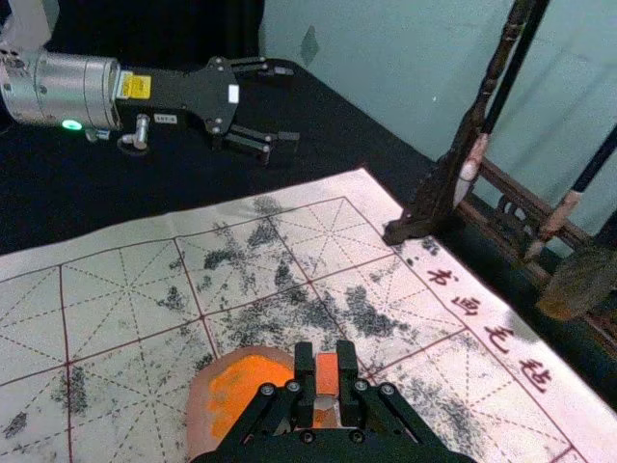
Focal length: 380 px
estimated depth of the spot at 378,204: 43.8 cm
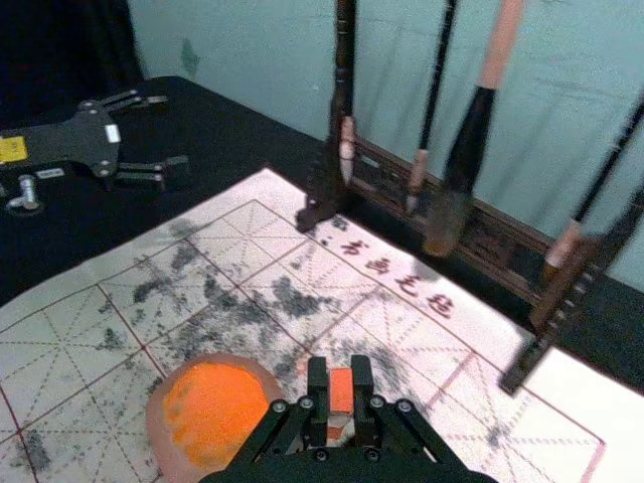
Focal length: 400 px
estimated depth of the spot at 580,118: 33.9 cm
